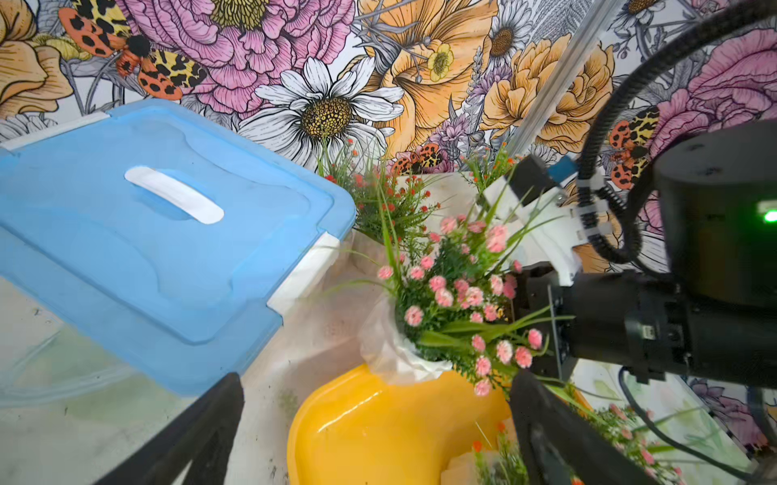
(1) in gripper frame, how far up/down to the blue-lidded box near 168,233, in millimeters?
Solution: down: 24 mm
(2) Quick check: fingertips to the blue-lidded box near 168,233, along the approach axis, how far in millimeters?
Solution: 161 mm
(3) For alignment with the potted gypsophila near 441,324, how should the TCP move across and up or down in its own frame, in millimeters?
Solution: right: 45 mm; down: 59 mm
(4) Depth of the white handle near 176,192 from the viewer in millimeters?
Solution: 276 mm
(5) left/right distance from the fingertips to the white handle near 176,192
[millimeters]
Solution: left: 206 mm
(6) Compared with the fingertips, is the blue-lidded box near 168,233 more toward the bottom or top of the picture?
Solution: top
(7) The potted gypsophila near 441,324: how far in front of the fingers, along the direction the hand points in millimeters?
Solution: 90 mm
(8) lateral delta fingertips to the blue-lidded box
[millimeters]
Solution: left: 194 mm
